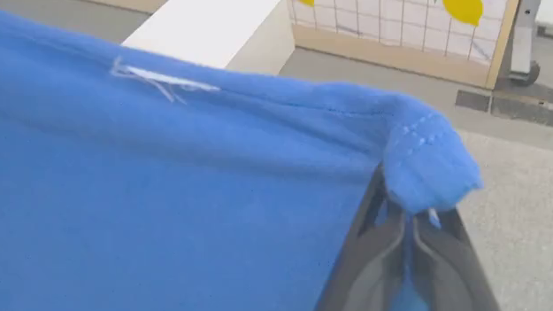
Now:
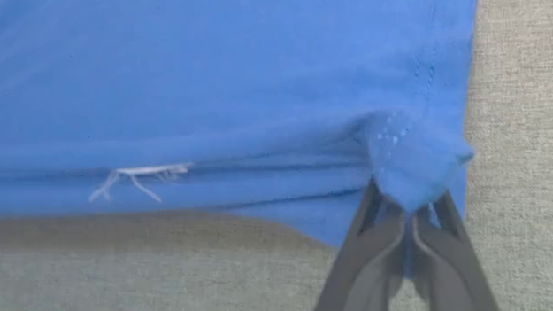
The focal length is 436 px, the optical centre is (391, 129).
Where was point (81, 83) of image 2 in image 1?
out of view
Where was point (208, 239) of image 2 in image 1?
out of view
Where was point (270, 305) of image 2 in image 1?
out of view
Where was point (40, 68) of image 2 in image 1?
out of view
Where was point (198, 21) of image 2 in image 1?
out of view
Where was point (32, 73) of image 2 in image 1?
out of view
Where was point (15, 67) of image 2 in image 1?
out of view
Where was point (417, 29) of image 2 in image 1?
out of view
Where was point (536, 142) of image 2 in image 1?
out of view
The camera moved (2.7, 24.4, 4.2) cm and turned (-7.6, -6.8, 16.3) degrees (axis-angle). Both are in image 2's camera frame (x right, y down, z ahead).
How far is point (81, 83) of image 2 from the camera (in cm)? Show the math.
Match in image 1: out of view, so can't triangulate
Depth by eye ≈ 20.1 cm
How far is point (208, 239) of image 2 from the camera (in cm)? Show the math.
Match in image 1: out of view, so can't triangulate
Depth by eye ≈ 16.7 cm
